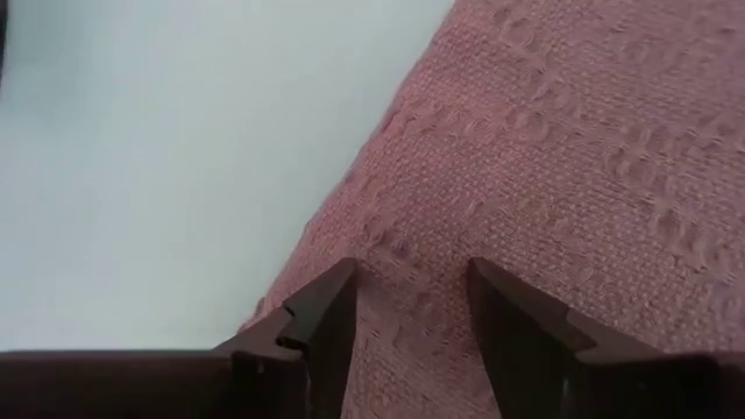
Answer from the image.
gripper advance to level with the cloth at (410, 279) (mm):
6
